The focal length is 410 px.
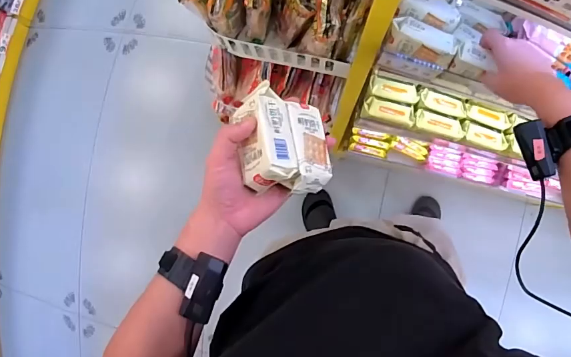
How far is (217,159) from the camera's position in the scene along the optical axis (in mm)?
448

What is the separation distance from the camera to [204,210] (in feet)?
1.497

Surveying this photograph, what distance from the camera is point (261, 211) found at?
48.5 cm

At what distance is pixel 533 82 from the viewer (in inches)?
16.87

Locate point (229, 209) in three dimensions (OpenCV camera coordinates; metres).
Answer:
(-0.065, 0.034, 0.462)

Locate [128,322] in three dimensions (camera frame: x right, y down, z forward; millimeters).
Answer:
(-184, 151, 416)

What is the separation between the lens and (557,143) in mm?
391

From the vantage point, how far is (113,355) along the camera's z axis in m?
0.390

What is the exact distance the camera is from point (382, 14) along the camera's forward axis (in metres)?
0.487

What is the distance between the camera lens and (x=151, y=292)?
0.425 m

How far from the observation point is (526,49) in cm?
45.5
